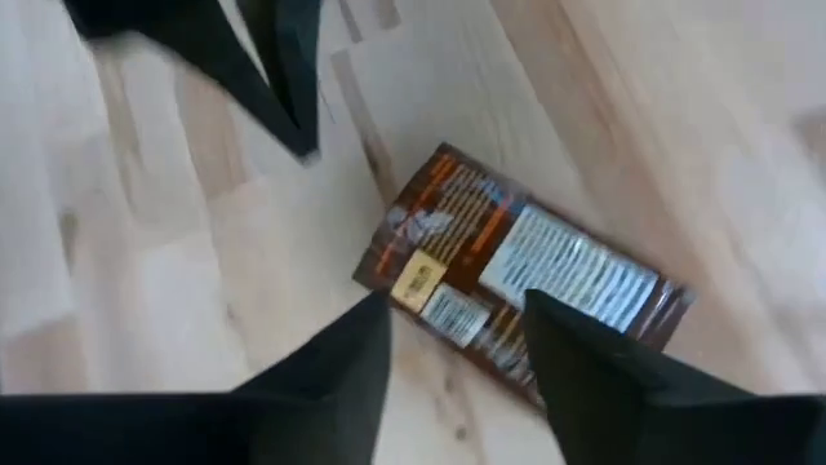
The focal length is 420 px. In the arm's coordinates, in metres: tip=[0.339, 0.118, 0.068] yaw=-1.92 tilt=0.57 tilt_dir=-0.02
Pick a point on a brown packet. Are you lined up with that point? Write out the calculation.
Brown packet: pixel (471, 244)
Where the gripper would land: (481, 307)
Offset right in the image: about -0.004 m
Offset up in the image: about 0.027 m
Image right, in the arm's axes = (cos(yaw), sin(yaw)) = (cos(-1.92), sin(-1.92)) = (-0.342, -0.940)
Image up, in the arm's axes = (-sin(yaw), cos(yaw)) = (0.940, -0.342)
Move = offset right * image right + offset up * image up = -0.004 * (-0.342, -0.940) + 0.027 * (0.940, -0.342) = (0.027, -0.005) m
Goal = tip + move = (0.339, 0.118) + (0.027, -0.005) = (0.366, 0.113) m
Length of the move = sqrt(0.027^2 + (-0.005)^2) = 0.027 m
Lined up (within 0.02 m)? 0.027 >= 0.02, so no
